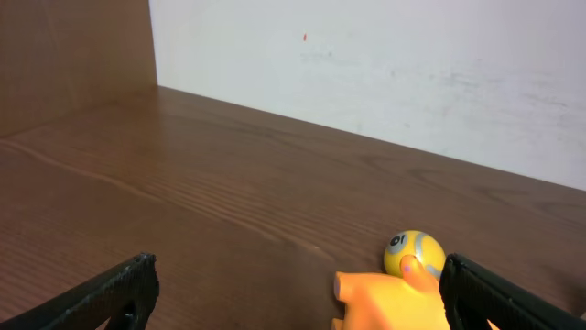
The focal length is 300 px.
For alignment with the yellow ball located at x=412, y=242, is a left correction of the hand required?
No.
Ignoring left-right and up-down, how far ahead of the fingers along the gripper's axis is the yellow ball located at x=412, y=242 (centimeters)? No need to be exact. Tell me briefly.
Around 15 centimeters forward.
